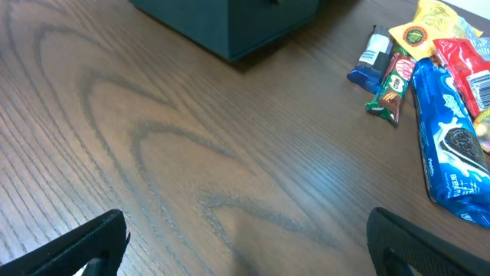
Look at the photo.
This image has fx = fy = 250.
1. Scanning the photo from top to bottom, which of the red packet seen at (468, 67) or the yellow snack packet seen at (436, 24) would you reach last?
the red packet
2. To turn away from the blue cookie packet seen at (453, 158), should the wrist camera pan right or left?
left
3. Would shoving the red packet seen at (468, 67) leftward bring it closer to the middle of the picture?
yes
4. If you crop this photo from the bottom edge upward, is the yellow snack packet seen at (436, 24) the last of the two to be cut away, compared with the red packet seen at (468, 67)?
yes
